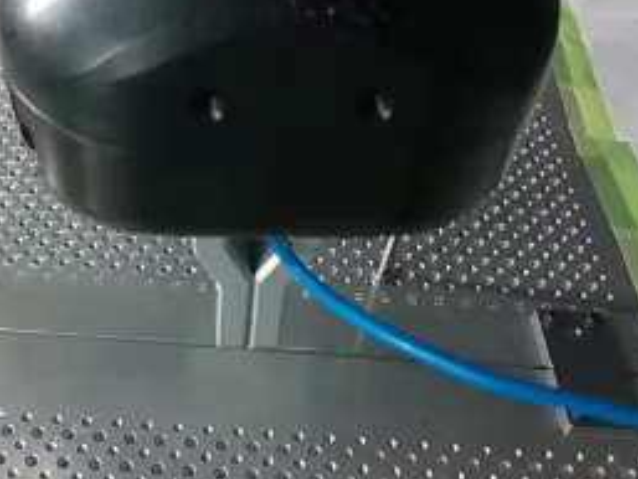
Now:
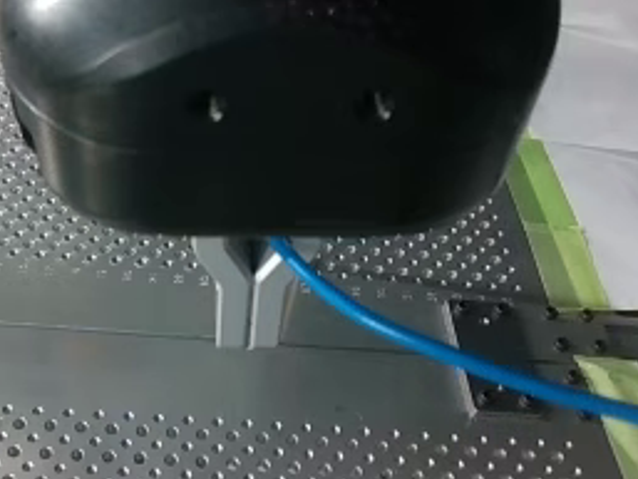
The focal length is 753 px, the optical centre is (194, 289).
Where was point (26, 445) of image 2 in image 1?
[105, 458]
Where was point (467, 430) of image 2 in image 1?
[562, 447]
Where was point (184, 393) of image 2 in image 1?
[264, 406]
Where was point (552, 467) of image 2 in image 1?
out of view
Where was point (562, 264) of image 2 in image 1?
out of view
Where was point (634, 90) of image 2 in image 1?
out of view
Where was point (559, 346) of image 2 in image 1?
out of view
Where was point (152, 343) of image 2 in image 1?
[229, 355]
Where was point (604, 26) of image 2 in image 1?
out of view
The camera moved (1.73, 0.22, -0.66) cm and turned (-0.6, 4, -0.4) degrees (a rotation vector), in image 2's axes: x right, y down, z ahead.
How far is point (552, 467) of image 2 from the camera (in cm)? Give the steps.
Same point in image 1: out of view, so can't triangulate
Depth: about 50.4 cm
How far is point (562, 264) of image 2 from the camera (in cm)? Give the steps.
Same point in image 1: out of view, so can't triangulate
Depth: about 62.8 cm
